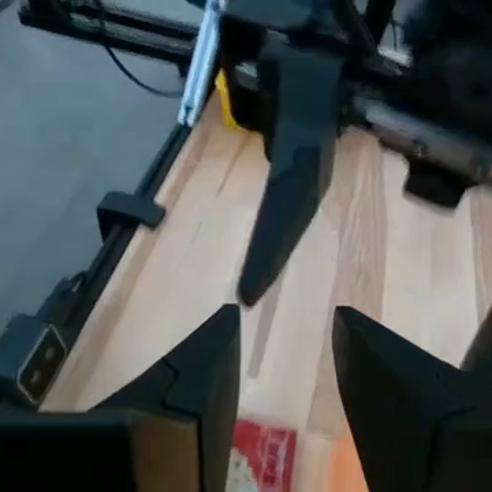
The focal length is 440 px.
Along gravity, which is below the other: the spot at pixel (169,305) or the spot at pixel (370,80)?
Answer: The spot at pixel (169,305)
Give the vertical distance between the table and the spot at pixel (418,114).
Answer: Approximately 0.246 m
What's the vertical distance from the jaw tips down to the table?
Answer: Approximately 0.233 m
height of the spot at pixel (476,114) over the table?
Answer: Approximately 0.254 m
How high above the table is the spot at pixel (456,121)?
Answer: Approximately 0.248 m
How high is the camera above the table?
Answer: Approximately 0.330 m
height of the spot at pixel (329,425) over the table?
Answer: Approximately 0.000 m
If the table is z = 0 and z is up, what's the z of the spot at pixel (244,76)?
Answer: Approximately 0.235 m
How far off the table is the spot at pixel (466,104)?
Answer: Approximately 0.255 m
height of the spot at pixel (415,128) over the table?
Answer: Approximately 0.244 m
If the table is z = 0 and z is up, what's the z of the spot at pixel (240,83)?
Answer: Approximately 0.232 m
